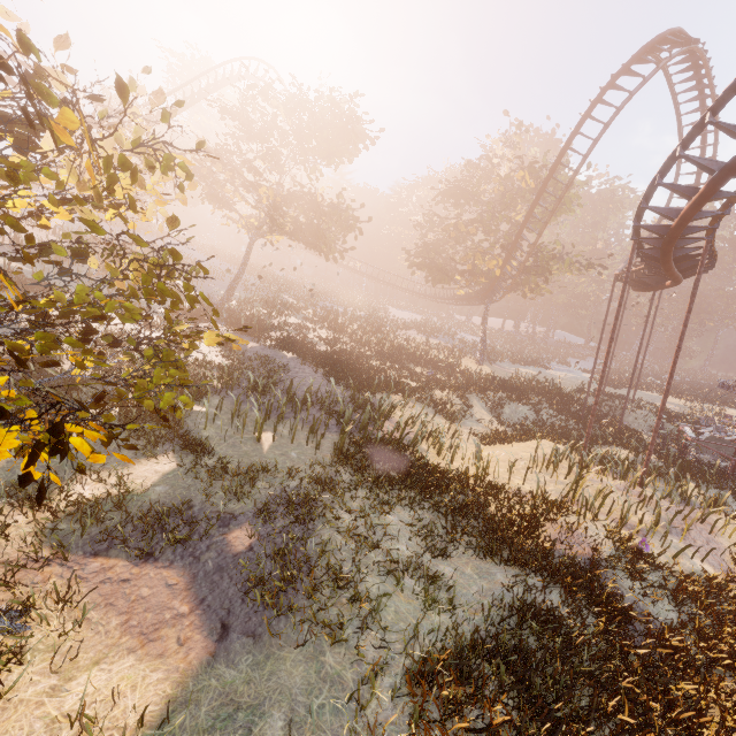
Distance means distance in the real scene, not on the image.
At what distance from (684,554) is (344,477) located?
9.69 meters

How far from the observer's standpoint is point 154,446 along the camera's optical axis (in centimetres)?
873

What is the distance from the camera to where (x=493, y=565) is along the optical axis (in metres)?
8.20

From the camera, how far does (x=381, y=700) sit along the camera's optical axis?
14.5ft

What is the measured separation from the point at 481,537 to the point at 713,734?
4417 mm

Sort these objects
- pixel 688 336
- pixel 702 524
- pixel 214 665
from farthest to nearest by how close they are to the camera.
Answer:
pixel 688 336
pixel 702 524
pixel 214 665

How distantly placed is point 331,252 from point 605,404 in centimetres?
2363

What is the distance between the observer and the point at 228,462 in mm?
8867

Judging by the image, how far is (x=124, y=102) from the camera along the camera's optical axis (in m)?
2.77

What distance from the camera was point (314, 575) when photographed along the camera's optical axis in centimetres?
609

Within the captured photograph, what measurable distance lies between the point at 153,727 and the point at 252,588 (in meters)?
1.73

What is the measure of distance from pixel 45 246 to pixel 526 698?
26.6 feet

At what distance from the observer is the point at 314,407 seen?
1391cm

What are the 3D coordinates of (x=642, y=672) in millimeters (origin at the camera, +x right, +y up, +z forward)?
(4903, -5437, 6578)

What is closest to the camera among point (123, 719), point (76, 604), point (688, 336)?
point (123, 719)

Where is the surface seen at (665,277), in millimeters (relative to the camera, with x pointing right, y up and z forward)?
(14225, 4320, 17609)

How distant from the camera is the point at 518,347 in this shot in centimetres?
5969

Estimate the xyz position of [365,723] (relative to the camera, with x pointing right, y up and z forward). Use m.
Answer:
(-0.03, -3.97, 4.11)

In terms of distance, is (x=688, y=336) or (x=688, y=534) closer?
(x=688, y=534)

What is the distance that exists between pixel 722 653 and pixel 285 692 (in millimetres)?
9160

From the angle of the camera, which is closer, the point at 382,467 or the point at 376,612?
the point at 376,612

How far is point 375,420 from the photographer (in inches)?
545

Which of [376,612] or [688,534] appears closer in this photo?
[376,612]
